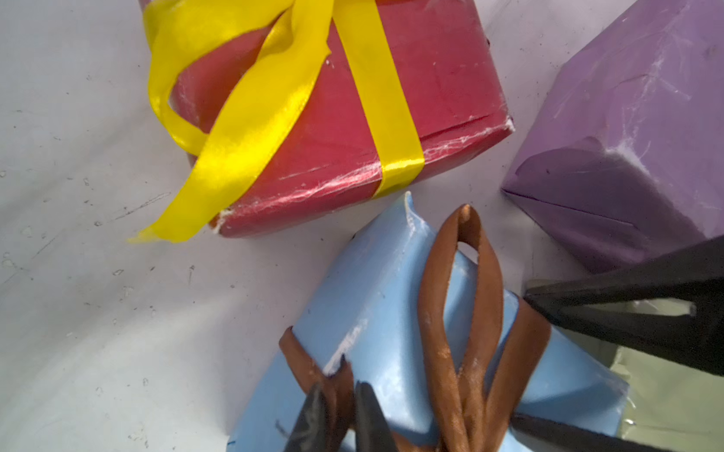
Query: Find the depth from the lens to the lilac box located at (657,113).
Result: roughly 15.6cm
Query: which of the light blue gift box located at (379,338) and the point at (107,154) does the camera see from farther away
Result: the point at (107,154)
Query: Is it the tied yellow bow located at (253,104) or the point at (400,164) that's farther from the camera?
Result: the point at (400,164)
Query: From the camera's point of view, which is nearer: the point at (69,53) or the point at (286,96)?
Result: the point at (286,96)
